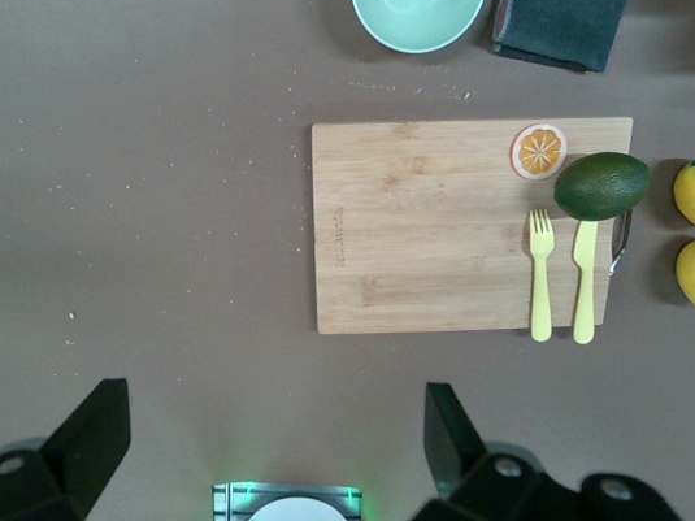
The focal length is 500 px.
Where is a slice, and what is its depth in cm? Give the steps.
Pixel: (538, 150)
Opposite edges: (511, 152), (565, 152)
Apparent size = 565 - 511 = 54 px
Real size ≈ 5.6 cm
Depth = focal length × real size / apparent size = 500 × 5.6 / 54 = 51.9 cm
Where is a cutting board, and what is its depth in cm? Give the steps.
Pixel: (422, 203)
Opposite edges: (471, 121), (477, 327)
Apparent size = √((477 - 471)² + (327 - 121)²) = 206 px
Real size ≈ 23.4 cm
Depth = focal length × real size / apparent size = 500 × 23.4 / 206 = 56.8 cm
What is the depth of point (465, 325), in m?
0.572
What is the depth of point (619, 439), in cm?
63.5
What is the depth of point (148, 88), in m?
0.513
